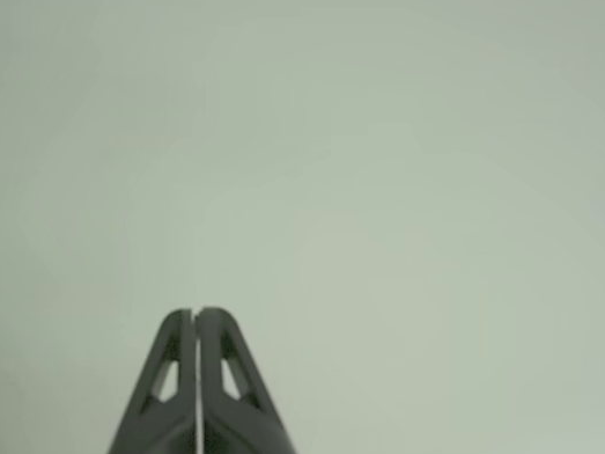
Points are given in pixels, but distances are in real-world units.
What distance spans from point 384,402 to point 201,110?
0.512 metres

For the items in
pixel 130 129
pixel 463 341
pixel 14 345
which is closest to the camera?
pixel 130 129

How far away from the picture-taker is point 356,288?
0.786m

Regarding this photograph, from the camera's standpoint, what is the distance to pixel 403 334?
0.824 m

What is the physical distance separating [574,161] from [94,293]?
62.5cm

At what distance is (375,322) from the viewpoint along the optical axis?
2.659 feet

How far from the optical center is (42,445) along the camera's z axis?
0.816 meters

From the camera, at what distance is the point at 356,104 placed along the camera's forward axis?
0.691m

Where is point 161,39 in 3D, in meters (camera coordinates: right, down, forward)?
(-0.155, -0.208, 0.625)

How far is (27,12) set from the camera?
0.589 metres

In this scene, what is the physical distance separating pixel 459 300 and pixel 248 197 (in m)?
0.327

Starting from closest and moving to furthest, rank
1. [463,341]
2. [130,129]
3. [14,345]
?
[130,129] → [14,345] → [463,341]

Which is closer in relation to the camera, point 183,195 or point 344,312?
point 183,195

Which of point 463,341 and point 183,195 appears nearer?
point 183,195

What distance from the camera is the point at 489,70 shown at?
0.699 meters

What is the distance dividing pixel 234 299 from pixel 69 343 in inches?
9.76

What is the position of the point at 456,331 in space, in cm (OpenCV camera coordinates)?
(21.2, 14.9, 83.4)

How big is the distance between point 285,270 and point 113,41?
354mm

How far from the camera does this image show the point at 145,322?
755 mm

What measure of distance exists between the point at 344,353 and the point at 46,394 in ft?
1.475

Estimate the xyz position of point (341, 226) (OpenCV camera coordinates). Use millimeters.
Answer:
(48, 1, 747)

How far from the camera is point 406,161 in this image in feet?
2.382
